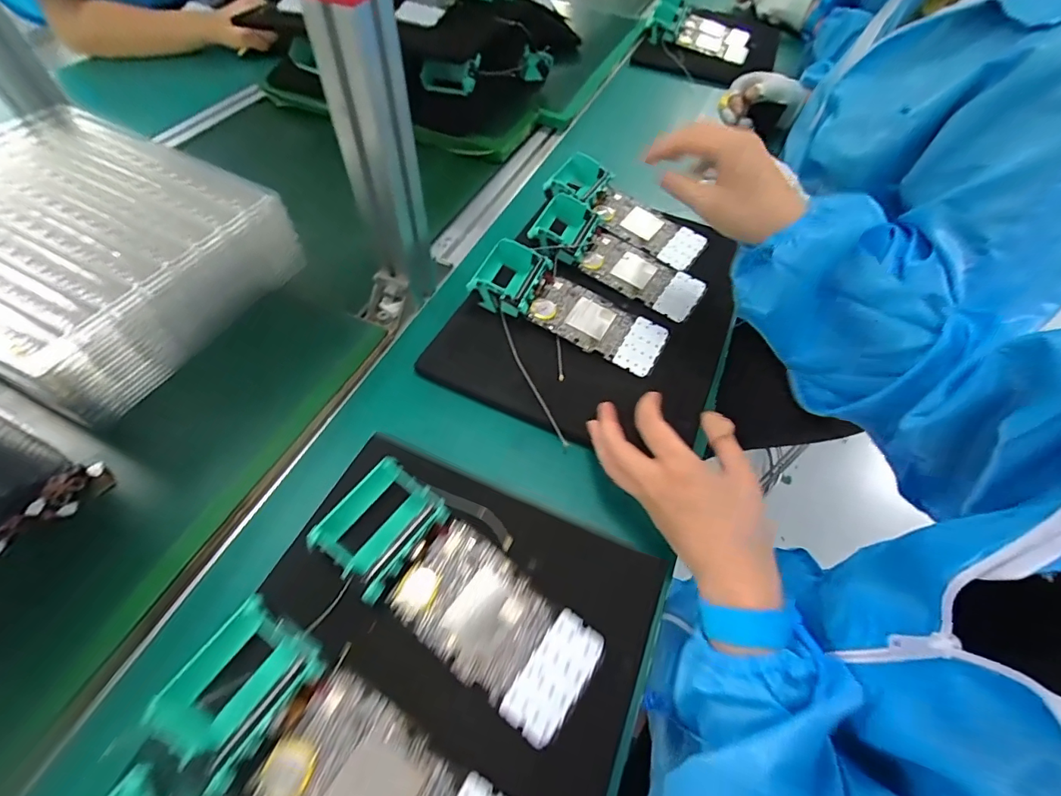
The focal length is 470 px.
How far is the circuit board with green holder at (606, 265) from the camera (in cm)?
49.6
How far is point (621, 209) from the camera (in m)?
0.528
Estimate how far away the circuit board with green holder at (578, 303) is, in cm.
45.1
